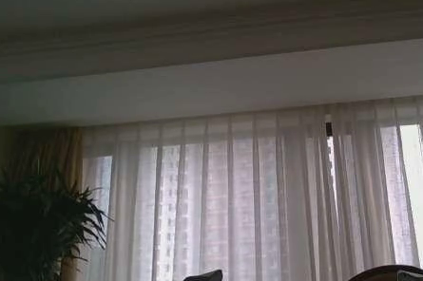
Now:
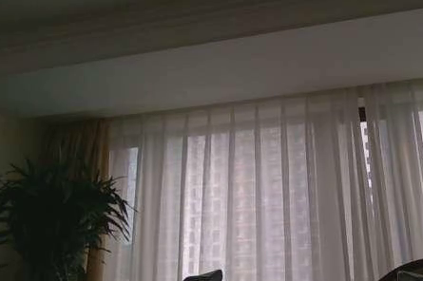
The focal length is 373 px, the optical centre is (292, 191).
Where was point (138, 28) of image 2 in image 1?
[117, 46]
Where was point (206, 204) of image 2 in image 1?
[180, 213]
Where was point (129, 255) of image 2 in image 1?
[103, 263]
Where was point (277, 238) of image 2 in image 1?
[248, 246]
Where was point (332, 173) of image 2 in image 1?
[300, 184]
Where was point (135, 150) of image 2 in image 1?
[109, 158]
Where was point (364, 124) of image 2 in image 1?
[330, 138]
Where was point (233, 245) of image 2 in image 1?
[206, 252]
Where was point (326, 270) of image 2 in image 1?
[294, 273]
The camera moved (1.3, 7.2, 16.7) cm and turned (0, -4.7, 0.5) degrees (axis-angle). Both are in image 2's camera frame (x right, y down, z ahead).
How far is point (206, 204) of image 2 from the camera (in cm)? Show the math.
Match in image 1: (180, 213)
Lens distortion: small
With the camera's turn undone = (180, 213) rotated by (0, 4.7, -0.5) degrees = (213, 213)
Parallax in y = 213 - 204 = 9 px, too small to triangulate
Depth by eye ~ 267.5 cm
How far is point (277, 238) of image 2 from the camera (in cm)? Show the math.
Match in image 1: (248, 246)
Lens distortion: small
With the camera's turn undone = (248, 246) rotated by (0, 4.7, -0.5) degrees = (279, 246)
Parallax in y = 246 - 238 = 8 px, too small to triangulate
Depth by eye ~ 251.8 cm
